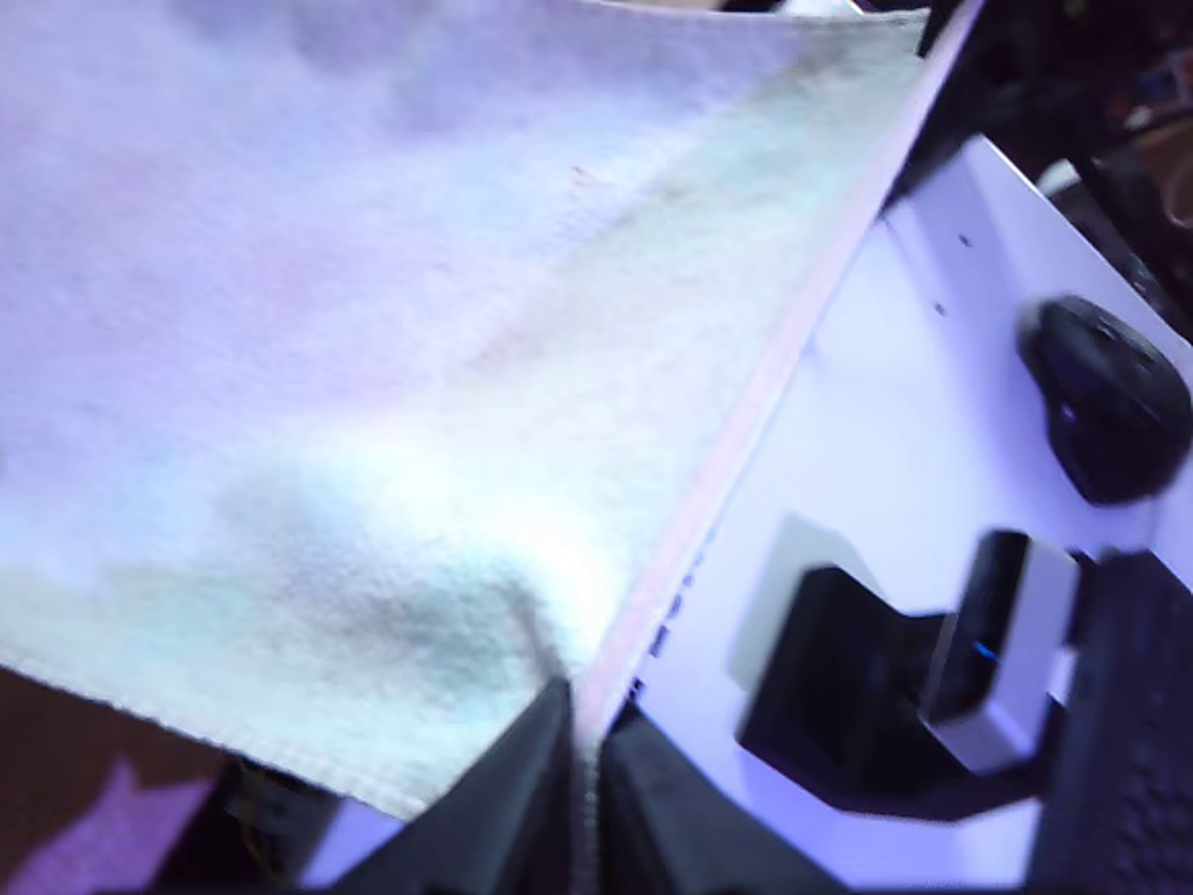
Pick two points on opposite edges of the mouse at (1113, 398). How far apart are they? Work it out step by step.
Actual size ~ 11.4 cm
Opposite edges: (1081, 299), (1145, 496)
Apparent size = sqrt((1145 - 1081)**2 + (496 - 299)**2) = 207 px
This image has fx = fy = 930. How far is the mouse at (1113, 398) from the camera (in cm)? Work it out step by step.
Depth = focal length * actual size / apparent size = 930 * 11.4 / 207 = 51.2 cm
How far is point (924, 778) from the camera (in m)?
0.334
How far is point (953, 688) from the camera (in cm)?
28.7
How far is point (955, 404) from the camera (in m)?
0.473
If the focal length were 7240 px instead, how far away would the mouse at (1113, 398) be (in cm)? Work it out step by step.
Depth = focal length * actual size / apparent size = 7240 * 11.4 / 207 = 398.7 cm
